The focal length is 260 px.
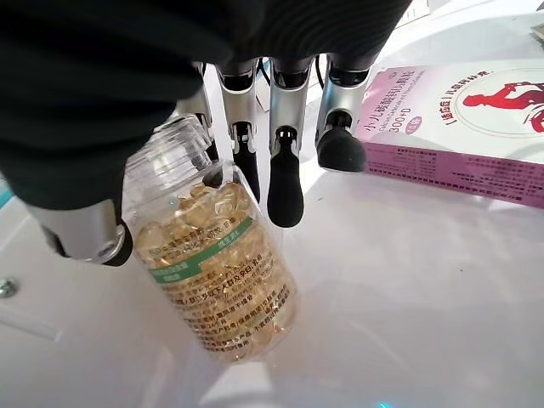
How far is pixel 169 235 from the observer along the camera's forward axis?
0.285ft

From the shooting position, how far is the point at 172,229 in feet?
0.286

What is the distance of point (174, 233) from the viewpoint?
8.7 centimetres

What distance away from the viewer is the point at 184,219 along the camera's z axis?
88 millimetres

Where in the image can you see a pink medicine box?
[463, 127]

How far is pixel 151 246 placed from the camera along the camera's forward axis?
87 mm
